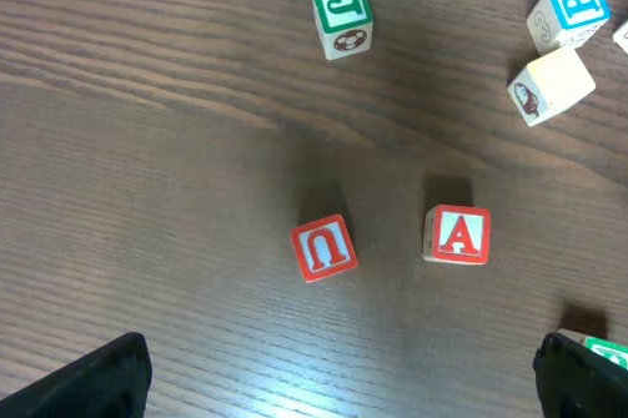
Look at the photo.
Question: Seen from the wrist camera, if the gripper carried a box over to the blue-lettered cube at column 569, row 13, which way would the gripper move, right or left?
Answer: right

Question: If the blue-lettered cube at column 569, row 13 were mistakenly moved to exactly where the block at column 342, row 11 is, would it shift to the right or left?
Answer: left

